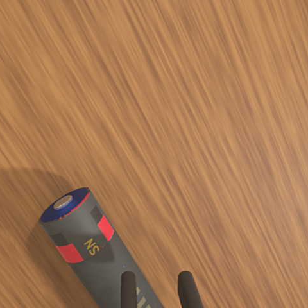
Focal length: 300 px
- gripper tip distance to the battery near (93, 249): 2 centimetres
